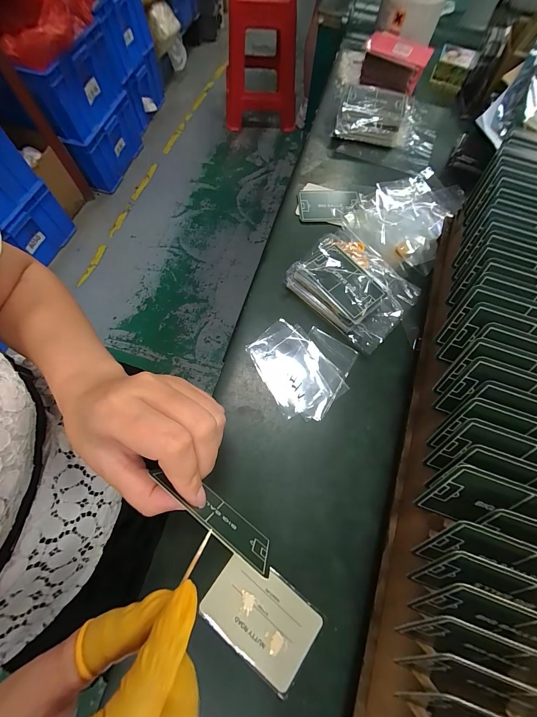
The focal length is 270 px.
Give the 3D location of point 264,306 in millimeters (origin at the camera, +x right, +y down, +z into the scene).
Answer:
(-4, -61, 311)

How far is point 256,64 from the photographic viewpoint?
5.461 ft

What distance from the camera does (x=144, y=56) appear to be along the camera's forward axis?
142.8cm

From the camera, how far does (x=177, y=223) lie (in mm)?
1318

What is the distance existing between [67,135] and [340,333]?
4.944ft

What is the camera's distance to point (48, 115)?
3.448 feet

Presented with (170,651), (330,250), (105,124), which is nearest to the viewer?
(170,651)

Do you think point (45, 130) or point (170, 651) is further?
point (45, 130)

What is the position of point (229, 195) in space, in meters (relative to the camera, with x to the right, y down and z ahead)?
(-0.197, -0.845, 1.397)

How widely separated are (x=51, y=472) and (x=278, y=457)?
23.7cm

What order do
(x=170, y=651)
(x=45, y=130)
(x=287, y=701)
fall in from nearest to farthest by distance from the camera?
(x=170, y=651) < (x=287, y=701) < (x=45, y=130)

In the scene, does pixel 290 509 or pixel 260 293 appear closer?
pixel 290 509

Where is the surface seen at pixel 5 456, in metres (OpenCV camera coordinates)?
(-0.184, 0.068, 0.192)

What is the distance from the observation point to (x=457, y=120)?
44.1 centimetres

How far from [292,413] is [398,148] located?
42.9cm

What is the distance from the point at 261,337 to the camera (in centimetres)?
29.1

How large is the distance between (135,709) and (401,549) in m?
0.189

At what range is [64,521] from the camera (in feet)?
0.931

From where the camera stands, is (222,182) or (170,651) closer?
(170,651)

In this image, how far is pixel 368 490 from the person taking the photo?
0.808 ft

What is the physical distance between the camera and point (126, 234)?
50.21 inches

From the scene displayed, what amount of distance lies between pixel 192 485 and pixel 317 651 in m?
0.182

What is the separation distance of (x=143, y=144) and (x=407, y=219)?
1.721 m
